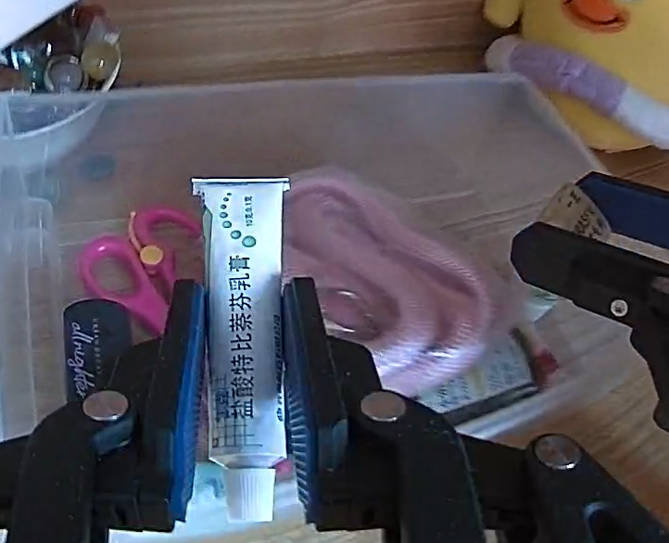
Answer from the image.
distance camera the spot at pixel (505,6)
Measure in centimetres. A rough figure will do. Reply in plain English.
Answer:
The range from the camera to the spot at pixel (505,6) is 38 cm.
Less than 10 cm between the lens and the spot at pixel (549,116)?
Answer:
no
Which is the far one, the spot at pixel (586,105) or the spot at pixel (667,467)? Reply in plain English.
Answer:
Depth comparison of the spot at pixel (586,105) and the spot at pixel (667,467): the farther is the spot at pixel (586,105).
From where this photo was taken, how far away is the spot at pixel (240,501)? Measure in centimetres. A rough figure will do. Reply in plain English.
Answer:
The spot at pixel (240,501) has a depth from the camera of 12 cm.
